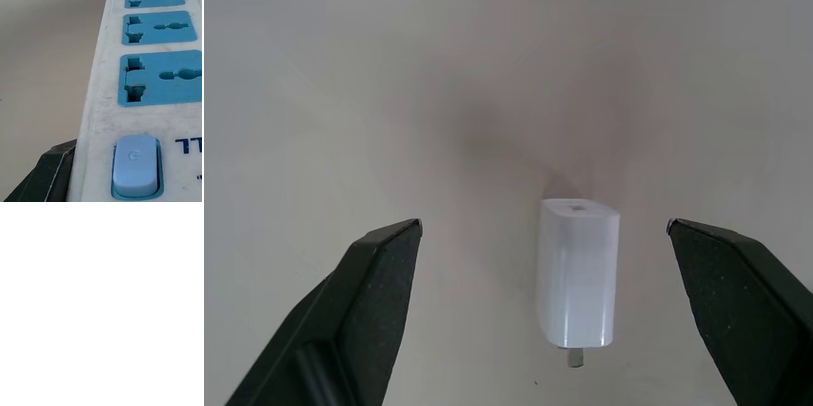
**Which sits in front relative to the camera, the power strip @ column 172, row 94 or pixel column 176, row 9? Reply in plain English.**
Measured from the camera, the closer of the power strip @ column 172, row 94 and pixel column 176, row 9 is the power strip @ column 172, row 94.

**Which sits in front relative to the camera, pixel column 113, row 134 or pixel column 112, row 82? Reply in plain English.**
Measured from the camera, the closer of pixel column 113, row 134 and pixel column 112, row 82 is pixel column 113, row 134.

**Which sits in front relative to the camera, pixel column 118, row 16 or pixel column 105, row 177? Reply in plain English.**
Measured from the camera, the closer of pixel column 118, row 16 and pixel column 105, row 177 is pixel column 105, row 177.

